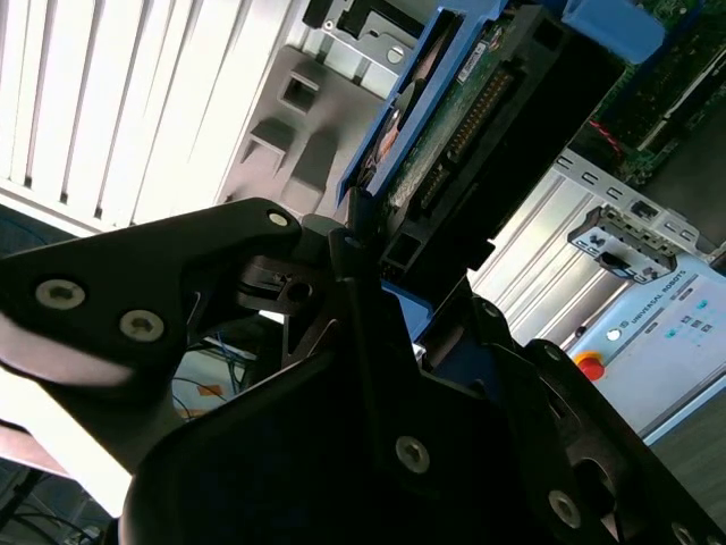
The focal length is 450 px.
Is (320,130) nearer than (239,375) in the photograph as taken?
Yes

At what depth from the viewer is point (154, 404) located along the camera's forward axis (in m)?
0.072

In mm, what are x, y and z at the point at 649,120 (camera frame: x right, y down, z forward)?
(239, -124, 370)

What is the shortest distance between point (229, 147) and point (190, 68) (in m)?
0.082

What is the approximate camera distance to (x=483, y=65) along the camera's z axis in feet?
0.365

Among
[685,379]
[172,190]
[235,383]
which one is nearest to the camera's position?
[172,190]

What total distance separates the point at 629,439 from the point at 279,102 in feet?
1.369

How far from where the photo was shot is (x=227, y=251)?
0.316 ft

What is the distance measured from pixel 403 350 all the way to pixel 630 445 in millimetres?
57

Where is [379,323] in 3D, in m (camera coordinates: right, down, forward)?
(0.003, 0.011, 0.092)

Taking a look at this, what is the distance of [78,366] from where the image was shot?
66mm

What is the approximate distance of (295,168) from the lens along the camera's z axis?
354mm

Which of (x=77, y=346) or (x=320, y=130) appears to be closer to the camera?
(x=77, y=346)

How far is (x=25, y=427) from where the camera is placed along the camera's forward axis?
0.072 metres

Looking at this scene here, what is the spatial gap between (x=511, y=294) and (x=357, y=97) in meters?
0.301

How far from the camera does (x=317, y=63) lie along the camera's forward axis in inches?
16.54

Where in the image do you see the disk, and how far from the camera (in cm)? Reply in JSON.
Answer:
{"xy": [465, 114], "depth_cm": 11.0}

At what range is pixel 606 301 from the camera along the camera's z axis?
0.555m
